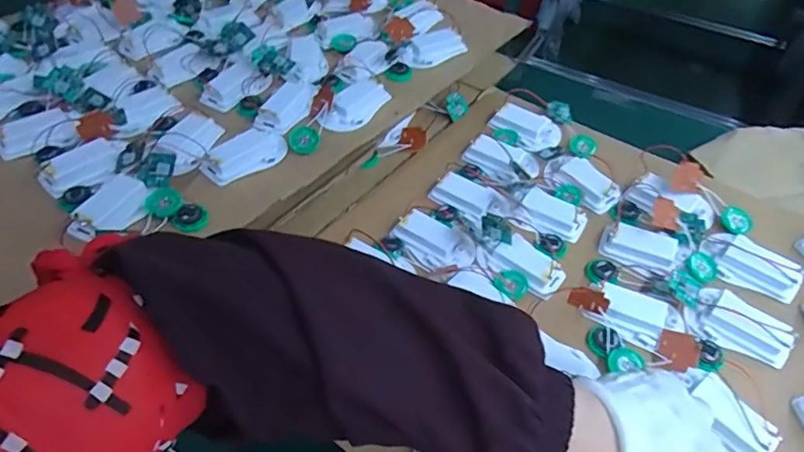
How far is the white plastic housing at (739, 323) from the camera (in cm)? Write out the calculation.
Edge pixels: (685, 308), (788, 359)
Actual span: about 9.5 cm
Span in the image = sqrt((788 - 685)^2 + (359 - 308)^2) = 115 px
Focal length: about 530 px
Distance = focal length * actual span / span in the image = 530 * 9.5 / 115 = 43.8 cm
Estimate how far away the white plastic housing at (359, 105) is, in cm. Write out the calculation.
Edge pixels: (376, 80), (328, 130)
Actual span: about 7.0 cm
Span in the image = sqrt((376 - 328)^2 + (130 - 80)^2) = 69 px
Distance = focal length * actual span / span in the image = 530 * 7.0 / 69 = 53.8 cm
